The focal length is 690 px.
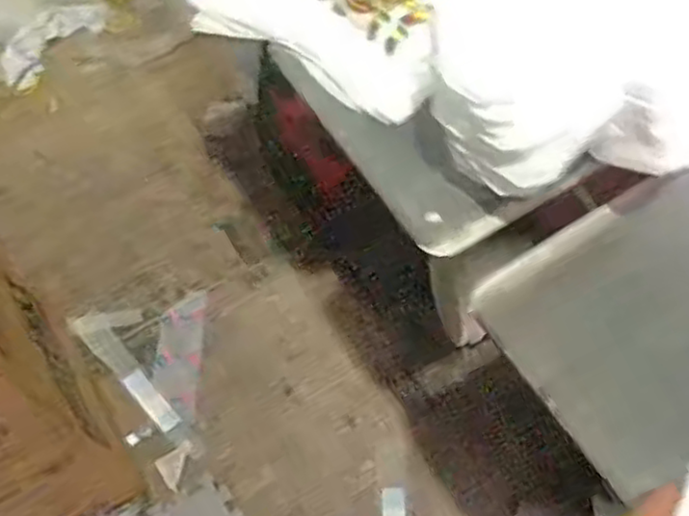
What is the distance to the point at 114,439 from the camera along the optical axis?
5.180 ft

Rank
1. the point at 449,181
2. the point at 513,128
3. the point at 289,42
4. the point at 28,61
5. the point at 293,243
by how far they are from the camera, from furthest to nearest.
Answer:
the point at 28,61, the point at 293,243, the point at 289,42, the point at 449,181, the point at 513,128

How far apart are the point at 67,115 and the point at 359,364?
1.187 metres

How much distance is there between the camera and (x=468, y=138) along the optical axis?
2.363ft

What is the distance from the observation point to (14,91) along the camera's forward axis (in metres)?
2.329

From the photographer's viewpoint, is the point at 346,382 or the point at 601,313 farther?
the point at 346,382

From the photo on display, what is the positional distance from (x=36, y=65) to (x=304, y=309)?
4.237ft

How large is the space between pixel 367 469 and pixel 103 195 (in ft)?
3.428

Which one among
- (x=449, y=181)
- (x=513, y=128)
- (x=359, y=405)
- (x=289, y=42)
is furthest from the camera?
(x=359, y=405)

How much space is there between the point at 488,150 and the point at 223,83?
4.942 feet

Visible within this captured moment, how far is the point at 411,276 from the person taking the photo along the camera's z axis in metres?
1.681

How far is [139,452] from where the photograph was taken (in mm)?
1598

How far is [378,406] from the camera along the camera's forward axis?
1578 millimetres

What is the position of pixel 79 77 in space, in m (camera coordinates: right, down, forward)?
(-0.785, -0.537, 2.365)

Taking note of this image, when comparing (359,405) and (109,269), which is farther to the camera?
(109,269)

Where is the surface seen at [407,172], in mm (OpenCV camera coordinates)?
(78, -99, 830)

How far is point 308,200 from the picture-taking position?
181.9cm

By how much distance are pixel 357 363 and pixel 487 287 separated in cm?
98.1

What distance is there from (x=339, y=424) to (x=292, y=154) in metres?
0.696

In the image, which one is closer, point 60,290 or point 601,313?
point 601,313

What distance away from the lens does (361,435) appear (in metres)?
1.556

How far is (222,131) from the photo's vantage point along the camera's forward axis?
189.1 cm

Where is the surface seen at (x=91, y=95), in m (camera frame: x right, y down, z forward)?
(-0.728, -0.466, 2.281)
